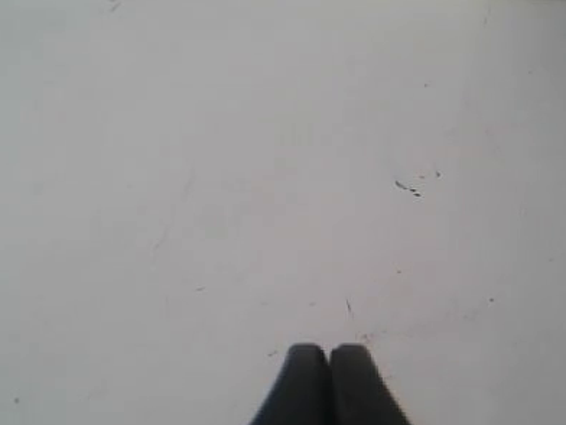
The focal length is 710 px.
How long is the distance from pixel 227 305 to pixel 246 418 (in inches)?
1.99

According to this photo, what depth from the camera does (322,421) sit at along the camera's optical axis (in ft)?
0.298

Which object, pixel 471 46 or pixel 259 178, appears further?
pixel 471 46

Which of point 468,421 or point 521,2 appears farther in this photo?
point 521,2

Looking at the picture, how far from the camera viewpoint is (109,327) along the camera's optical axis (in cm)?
28.8

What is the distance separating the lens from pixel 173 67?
41.4cm

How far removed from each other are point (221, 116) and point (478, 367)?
0.193 metres

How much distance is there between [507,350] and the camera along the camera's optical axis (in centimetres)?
25.7

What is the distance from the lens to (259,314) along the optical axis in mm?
283

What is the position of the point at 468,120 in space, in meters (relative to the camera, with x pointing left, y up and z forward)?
(-0.092, 0.046, 0.349)

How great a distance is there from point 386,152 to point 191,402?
0.496 feet

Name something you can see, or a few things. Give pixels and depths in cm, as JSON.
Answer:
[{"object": "table", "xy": [147, 110], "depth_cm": 38.8}]

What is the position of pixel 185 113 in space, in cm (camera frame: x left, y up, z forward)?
(5.2, 5.3, 38.2)

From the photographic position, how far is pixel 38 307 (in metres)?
0.300

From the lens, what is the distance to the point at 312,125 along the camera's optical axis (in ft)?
1.187

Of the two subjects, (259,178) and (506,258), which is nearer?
(506,258)

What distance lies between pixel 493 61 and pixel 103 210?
0.715ft

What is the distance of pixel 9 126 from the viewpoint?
1.287 feet
